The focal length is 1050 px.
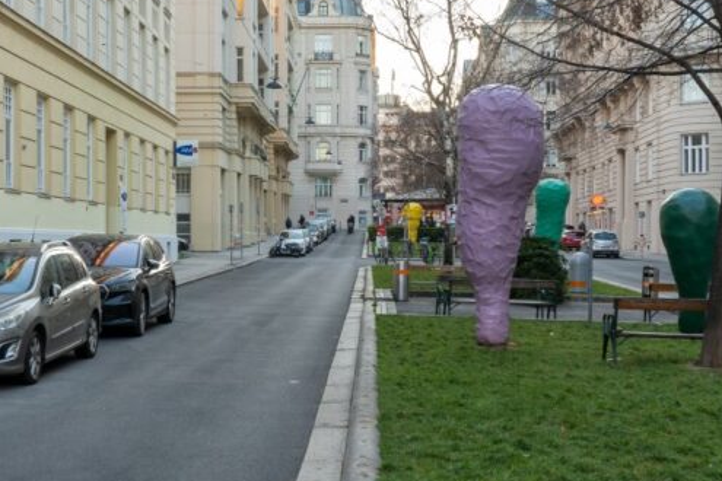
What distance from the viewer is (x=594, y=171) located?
74267 mm

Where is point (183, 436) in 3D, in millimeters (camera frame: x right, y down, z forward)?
(-1424, 1570, 8329)

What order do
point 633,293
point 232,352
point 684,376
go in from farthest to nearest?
1. point 633,293
2. point 232,352
3. point 684,376

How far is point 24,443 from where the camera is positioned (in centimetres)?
797

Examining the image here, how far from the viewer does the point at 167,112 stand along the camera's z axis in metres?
41.2

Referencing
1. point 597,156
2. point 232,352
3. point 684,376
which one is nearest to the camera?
point 684,376

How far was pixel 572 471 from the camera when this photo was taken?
21.2 ft

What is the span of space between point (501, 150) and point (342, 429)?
6.12 m

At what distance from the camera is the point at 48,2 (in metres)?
26.2

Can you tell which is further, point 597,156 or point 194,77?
point 597,156

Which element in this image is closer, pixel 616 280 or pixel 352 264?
pixel 616 280

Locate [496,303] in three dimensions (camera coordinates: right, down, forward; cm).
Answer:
(176, 82, 1369)

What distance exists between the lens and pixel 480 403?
9023 millimetres

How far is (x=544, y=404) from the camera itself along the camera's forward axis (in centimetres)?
905

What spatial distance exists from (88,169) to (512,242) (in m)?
19.6

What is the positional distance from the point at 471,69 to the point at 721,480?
2765 centimetres

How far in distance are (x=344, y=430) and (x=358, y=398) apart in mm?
1315

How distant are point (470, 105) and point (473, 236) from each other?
1.73m

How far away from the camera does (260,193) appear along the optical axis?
235ft

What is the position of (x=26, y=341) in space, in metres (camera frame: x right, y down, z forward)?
(-3.53, 1.07, 10.94)

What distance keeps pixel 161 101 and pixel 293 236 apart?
13.9 m

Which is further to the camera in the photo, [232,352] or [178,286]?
[178,286]

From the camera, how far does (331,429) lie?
8.33 m
